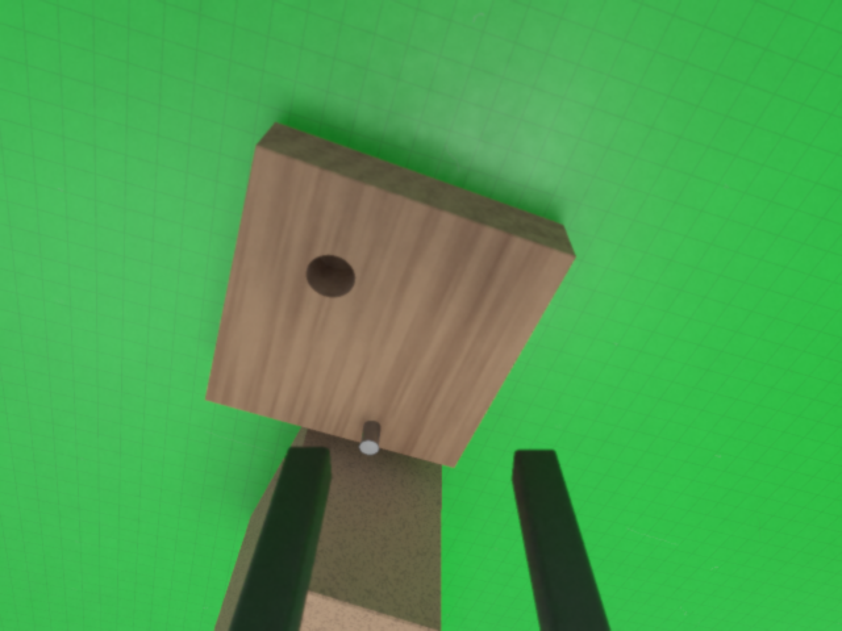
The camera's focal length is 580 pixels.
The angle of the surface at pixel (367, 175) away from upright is 0°.
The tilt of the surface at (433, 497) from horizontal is 90°.
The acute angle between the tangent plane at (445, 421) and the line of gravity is 90°.
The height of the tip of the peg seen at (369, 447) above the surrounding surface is 1.2 cm.
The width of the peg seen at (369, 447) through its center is 0.7 cm.
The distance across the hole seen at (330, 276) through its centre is 1.8 cm.
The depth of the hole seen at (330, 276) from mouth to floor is 2.1 cm.
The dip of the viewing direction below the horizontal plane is 56°.
